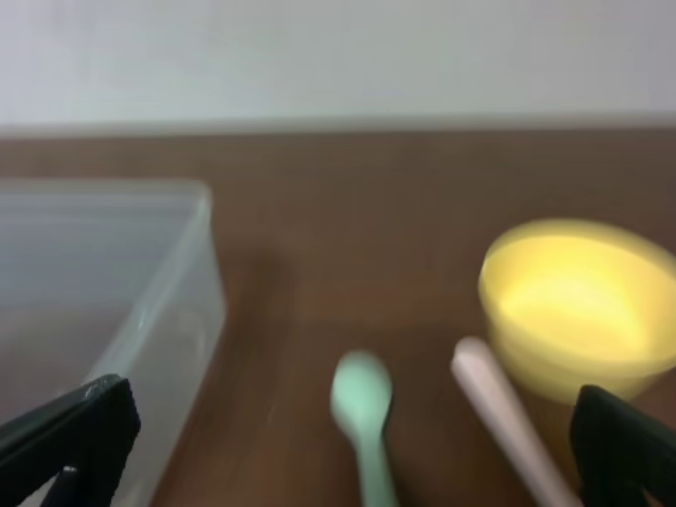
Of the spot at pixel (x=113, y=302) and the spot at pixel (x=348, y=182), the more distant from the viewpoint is the spot at pixel (x=348, y=182).
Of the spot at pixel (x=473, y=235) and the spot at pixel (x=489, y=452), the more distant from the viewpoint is the spot at pixel (x=473, y=235).
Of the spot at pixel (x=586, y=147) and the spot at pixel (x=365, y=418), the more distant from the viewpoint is the spot at pixel (x=586, y=147).
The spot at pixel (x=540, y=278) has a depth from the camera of 324 millimeters.
